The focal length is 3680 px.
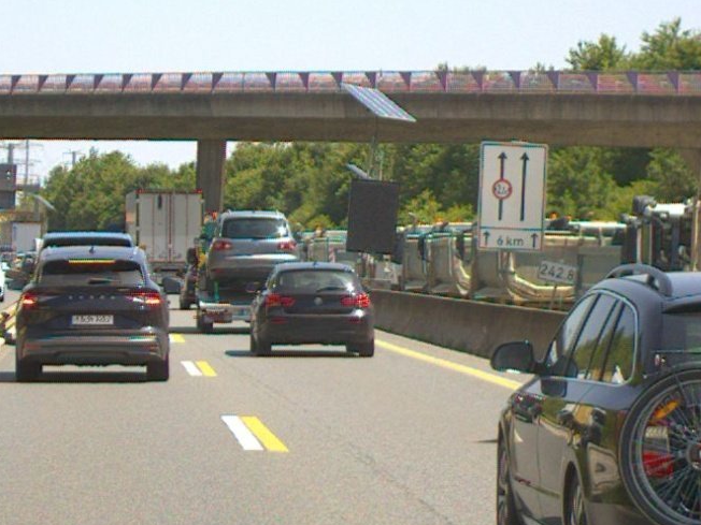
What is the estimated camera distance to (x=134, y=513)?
2081cm

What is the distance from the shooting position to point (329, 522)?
20.5 metres

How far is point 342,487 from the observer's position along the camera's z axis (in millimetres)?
23507

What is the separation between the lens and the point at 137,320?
139ft

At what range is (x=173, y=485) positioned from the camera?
2354cm

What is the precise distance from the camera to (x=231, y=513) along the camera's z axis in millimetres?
20860
